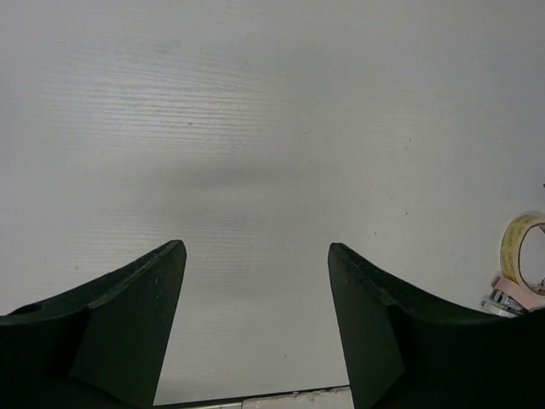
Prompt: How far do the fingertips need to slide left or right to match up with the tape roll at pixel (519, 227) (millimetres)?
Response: right: 282 mm

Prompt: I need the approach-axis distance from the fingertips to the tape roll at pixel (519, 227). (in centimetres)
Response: 13.5 cm

